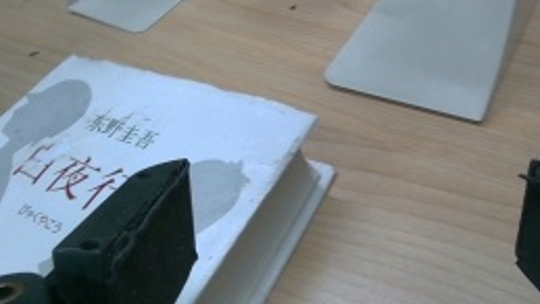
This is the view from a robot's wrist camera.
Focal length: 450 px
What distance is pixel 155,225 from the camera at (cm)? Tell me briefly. Roughly 7.7 cm.
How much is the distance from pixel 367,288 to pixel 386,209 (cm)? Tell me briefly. About 3.4 cm apart.
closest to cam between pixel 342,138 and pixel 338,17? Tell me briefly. Pixel 342,138 is the nearer one.
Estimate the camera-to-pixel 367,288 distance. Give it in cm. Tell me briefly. About 16.3 cm from the camera.
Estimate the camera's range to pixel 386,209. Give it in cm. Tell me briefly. Depth: 18.0 cm.
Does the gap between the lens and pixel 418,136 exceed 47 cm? No.
